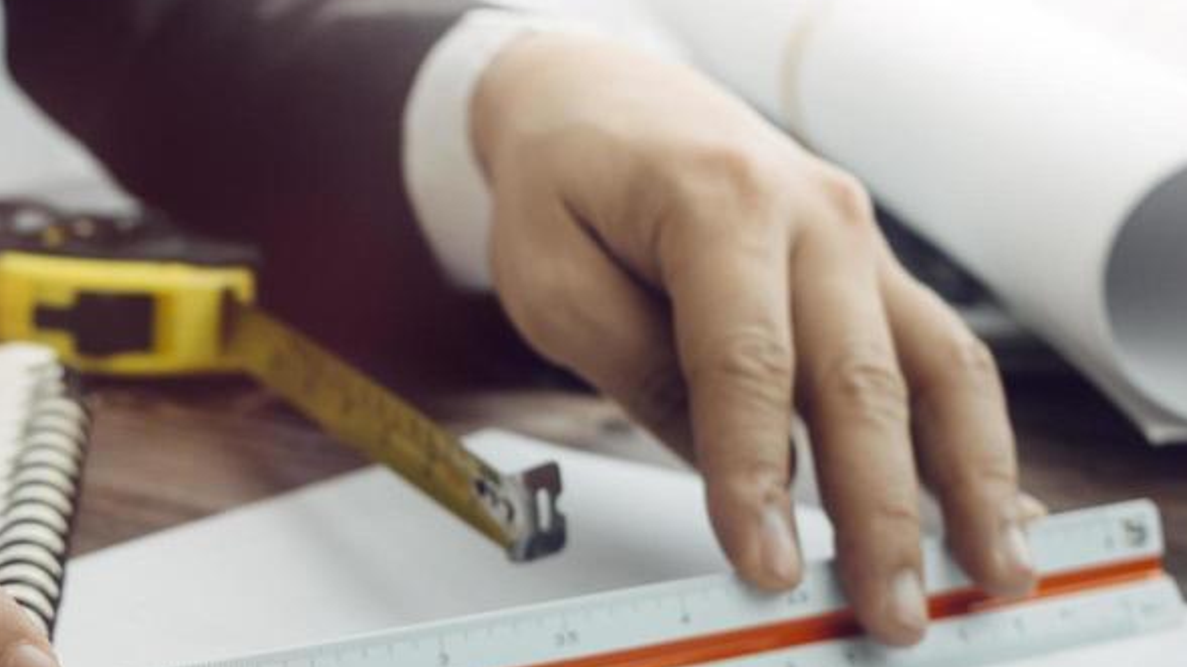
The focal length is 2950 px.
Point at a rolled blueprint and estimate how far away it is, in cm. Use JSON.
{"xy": [1052, 166], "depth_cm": 59.1}
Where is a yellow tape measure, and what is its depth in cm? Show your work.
Pixel: (224, 329)
Edge pixels: (5, 240), (561, 518)
Span in the image = √((561 − 5)² + (518 − 240)²) = 622 px
Actual span ≈ 13.1 cm
Depth = focal length × actual span / span in the image = 2950 × 13.1 / 622 = 62.1 cm
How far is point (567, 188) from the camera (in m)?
0.57
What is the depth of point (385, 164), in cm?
66.5
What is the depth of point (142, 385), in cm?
61.9
